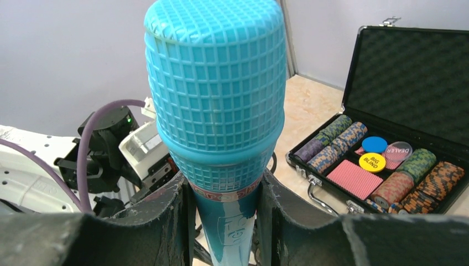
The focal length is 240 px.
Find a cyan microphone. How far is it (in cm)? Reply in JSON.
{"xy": [215, 52], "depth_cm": 5.9}
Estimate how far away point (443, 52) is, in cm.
44.2
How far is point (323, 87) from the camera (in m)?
0.81
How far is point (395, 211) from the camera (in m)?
0.40
